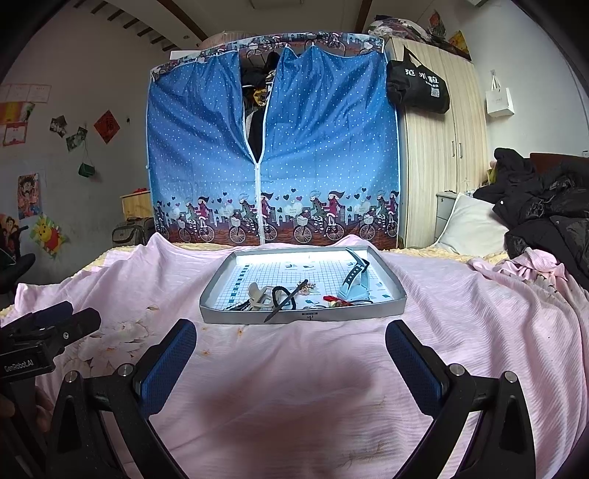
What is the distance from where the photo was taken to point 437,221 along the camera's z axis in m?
1.14

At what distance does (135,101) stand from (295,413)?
331.0 cm

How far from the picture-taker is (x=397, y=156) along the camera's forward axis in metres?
1.07

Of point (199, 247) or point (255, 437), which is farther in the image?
point (199, 247)

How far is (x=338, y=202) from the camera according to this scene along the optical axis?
112.7 cm

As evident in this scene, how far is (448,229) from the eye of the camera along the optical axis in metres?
0.75

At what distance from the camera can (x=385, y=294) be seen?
39.8cm

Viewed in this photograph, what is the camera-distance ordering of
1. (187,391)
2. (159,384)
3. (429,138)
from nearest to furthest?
(159,384) < (187,391) < (429,138)

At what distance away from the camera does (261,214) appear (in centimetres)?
118.8

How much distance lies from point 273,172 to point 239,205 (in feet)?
0.84

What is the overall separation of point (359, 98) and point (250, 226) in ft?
3.08

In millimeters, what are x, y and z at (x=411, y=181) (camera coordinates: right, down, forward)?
(689, -434, 1117)

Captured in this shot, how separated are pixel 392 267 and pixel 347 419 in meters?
0.34

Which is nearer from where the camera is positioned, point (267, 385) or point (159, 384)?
point (159, 384)

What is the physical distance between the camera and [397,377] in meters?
0.20

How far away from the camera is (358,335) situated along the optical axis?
0.30 meters

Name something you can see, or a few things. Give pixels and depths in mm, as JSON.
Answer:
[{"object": "dark thin stick", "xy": [285, 300], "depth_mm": 357}, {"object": "shallow grey tray", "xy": [302, 316], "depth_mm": 337}, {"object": "wooden cupboard", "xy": [441, 147], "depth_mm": 1006}, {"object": "light blue watch strap", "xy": [355, 282], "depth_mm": 374}, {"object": "blue fabric wardrobe", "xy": [271, 147], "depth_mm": 1109}, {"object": "pillow", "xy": [467, 228], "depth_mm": 660}]

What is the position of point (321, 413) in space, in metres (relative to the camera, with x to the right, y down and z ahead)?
(0.029, 0.147, 0.174)
